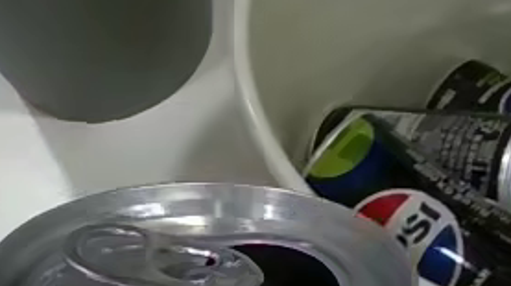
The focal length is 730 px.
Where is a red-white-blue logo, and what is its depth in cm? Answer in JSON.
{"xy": [430, 237], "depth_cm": 25.0}
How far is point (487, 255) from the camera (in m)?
0.244
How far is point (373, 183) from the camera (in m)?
0.269
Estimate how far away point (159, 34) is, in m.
0.433
